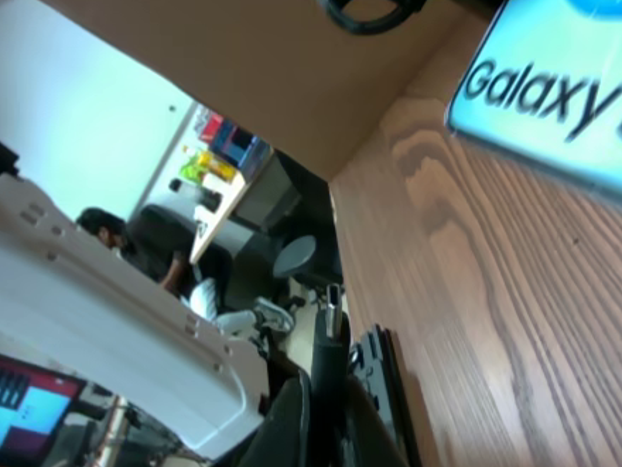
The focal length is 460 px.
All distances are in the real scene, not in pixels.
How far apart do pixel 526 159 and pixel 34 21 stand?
2.96m

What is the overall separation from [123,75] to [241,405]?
259.8 cm

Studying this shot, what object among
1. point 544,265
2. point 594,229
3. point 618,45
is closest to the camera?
point 618,45

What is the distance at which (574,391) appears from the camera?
0.28 metres

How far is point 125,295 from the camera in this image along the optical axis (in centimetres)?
25.3

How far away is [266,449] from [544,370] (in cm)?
30.3

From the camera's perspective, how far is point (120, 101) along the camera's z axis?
2546mm

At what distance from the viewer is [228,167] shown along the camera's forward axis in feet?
7.65

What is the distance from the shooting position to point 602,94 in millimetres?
65

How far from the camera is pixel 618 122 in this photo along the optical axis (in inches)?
2.42

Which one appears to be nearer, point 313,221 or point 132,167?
point 313,221

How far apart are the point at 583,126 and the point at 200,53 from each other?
0.74m

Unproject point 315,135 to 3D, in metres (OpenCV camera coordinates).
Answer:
(0.009, -0.168, 0.786)

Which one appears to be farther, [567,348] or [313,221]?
[313,221]

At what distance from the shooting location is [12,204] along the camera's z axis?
22.4 centimetres

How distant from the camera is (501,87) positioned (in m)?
0.09

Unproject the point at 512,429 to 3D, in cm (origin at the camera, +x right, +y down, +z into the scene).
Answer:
(14.0, 13.6, 31.1)

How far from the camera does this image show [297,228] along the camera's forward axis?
235.5 centimetres

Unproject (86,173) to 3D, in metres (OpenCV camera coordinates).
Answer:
(-1.301, -0.351, 2.701)

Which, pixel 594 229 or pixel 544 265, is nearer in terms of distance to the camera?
pixel 594 229

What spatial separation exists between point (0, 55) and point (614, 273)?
3.02 metres

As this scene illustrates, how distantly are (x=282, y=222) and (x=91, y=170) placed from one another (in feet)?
3.89

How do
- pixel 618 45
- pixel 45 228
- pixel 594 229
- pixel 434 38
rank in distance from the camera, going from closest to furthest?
pixel 618 45 → pixel 45 228 → pixel 594 229 → pixel 434 38
